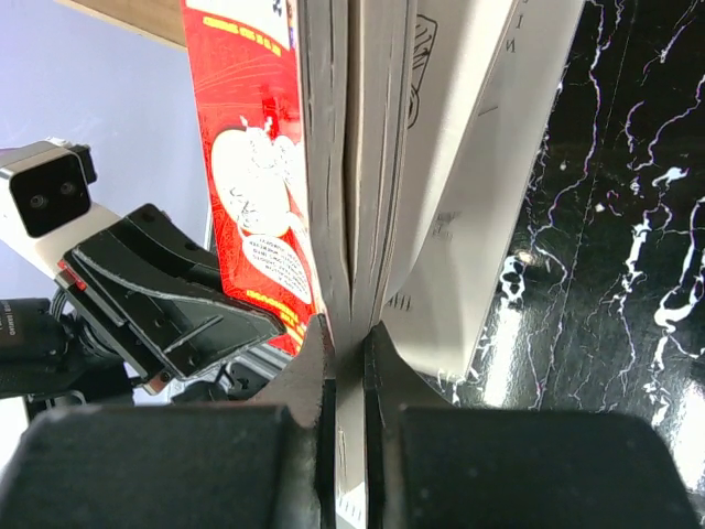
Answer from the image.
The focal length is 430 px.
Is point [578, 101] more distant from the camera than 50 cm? No
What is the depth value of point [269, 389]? 8.6 cm
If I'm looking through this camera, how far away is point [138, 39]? 67.9 cm
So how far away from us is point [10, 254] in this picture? 61.4 cm
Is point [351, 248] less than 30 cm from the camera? Yes
